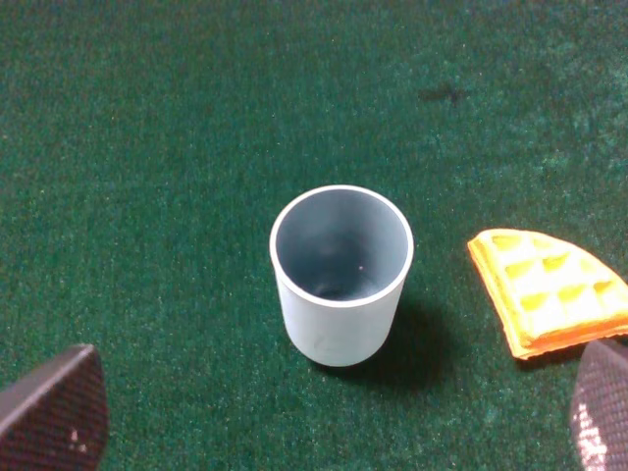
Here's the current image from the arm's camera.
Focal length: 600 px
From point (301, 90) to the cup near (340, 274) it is 18.8 cm.
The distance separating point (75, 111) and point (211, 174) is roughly 13.1 cm.
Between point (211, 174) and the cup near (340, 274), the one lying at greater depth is point (211, 174).
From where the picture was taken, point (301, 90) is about 49.7 cm away.
